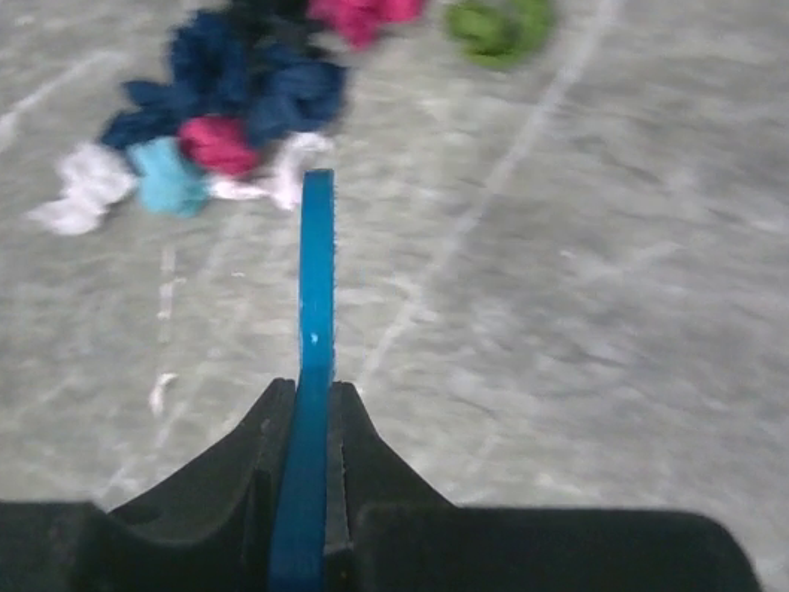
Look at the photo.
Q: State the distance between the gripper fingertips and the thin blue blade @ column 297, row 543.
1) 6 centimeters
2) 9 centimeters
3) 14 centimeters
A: 1
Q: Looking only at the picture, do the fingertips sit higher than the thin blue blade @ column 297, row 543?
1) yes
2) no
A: 1
